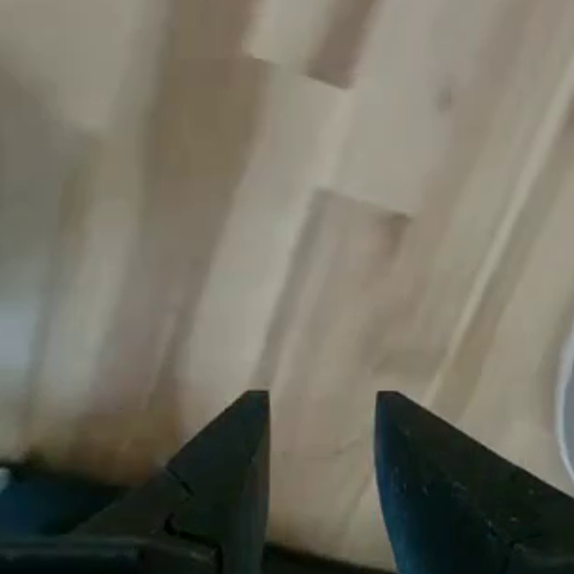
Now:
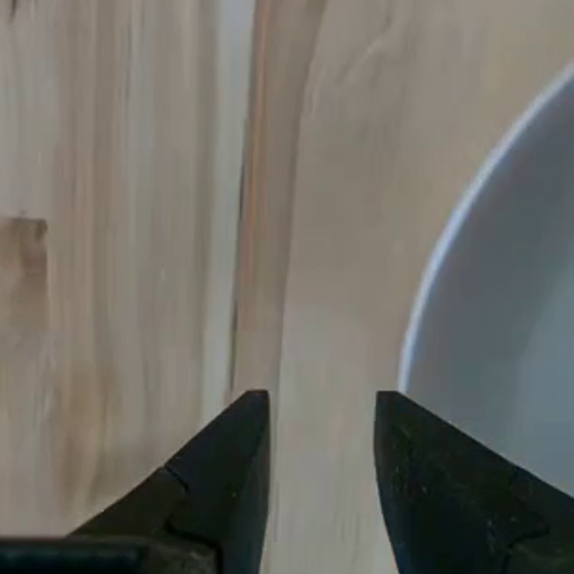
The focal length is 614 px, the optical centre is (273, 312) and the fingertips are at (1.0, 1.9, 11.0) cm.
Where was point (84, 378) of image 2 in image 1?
[398, 307]
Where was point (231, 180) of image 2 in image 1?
[509, 223]
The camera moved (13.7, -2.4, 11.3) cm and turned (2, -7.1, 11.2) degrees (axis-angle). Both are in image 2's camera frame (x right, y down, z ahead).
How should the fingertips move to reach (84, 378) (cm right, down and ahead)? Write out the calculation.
Match in image 1: (398, 307)
Lens distortion: small
With the camera's turn undone = (398, 307) rotated by (-2, 7.1, -11.2) degrees = (478, 296)
Parallax in x = 478 - 84 = 394 px
Pixels from centre = 478 - 273 = 205 px
Depth = (focal length × move right - pixels from centre × move ahead) / parallax = (614 × 13.7 - 205 × 11.3) / 394 = (8411.8 - 2316.5) / 394 = 6095.3 / 394 = 15.5 cm
Right of the camera = (x - centre x) × depth / focal length = (84 - 273) × 15.5 / 614 = -4.8 cm
Down from the camera = (y - centre y) × depth / focal length = (378 - 312) × 15.5 / 614 = 1.7 cm
From the fingertips = (right, down, depth) - fingertips = (-4.8, 1.7, 15.5) - (1.0, 1.9, 11.0) = (-5.8, -0.2, 4.5) cm
Is that point where the fingertips would close? no
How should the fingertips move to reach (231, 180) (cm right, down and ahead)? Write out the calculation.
Match in image 1: (509, 223)
Lens distortion: small
With the camera's turn undone = (509, 223) rotated by (-2, 7.1, -11.2) degrees = (578, 186)
Parallax in x = 578 - 231 = 347 px
Pixels from centre = 578 - 273 = 305 px
Depth = (focal length × move right - pixels from centre × move ahead) / parallax = (614 × 13.7 - 305 × 11.3) / 347 = (8411.8 - 3446.5) / 347 = 4965.3 / 347 = 14.3 cm
Right of the camera = (x - centre x) × depth / focal length = (231 - 273) × 14.3 / 614 = -1.0 cm
Down from the camera = (y - centre y) × depth / focal length = (180 - 312) × 14.3 / 614 = -3.1 cm
From the fingertips = (right, down, depth) - fingertips = (-1.0, -3.1, 14.3) - (1.0, 1.9, 11.0) = (-2.0, -5.0, 3.3) cm
Is that point where the fingertips would close? no
